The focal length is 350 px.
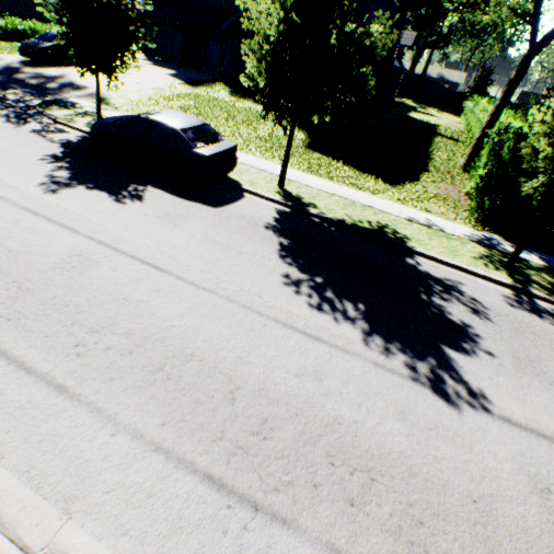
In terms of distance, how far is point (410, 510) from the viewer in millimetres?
4109

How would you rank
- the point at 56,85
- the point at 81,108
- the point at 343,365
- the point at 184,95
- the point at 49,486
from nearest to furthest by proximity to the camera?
the point at 49,486 → the point at 343,365 → the point at 81,108 → the point at 56,85 → the point at 184,95

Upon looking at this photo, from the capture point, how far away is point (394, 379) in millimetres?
5632

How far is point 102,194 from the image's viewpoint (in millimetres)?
8790

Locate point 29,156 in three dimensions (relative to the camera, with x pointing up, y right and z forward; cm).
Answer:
(353, -718, 986)

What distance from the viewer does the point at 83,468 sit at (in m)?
3.81

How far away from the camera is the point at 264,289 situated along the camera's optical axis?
22.5 feet

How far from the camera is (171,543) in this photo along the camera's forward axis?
3463 mm

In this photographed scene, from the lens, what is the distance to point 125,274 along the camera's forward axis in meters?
6.42

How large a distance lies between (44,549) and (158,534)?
3.10 ft

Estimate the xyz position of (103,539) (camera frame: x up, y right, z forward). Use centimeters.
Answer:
(-236, -158, 339)

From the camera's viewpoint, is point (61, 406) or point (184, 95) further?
point (184, 95)

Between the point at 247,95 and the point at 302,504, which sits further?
the point at 247,95

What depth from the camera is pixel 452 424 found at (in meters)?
5.16

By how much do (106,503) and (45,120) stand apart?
14.1 meters

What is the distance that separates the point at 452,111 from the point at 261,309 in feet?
148

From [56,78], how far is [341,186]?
17.6 m

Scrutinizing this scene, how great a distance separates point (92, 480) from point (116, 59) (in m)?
13.7

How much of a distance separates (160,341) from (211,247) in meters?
2.89

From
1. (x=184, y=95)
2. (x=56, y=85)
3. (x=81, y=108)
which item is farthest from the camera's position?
(x=184, y=95)

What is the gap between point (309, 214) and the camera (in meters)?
10.2

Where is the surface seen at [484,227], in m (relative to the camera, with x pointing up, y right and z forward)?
(1.76, 7.18, 12.03)

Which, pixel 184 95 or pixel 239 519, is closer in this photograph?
pixel 239 519
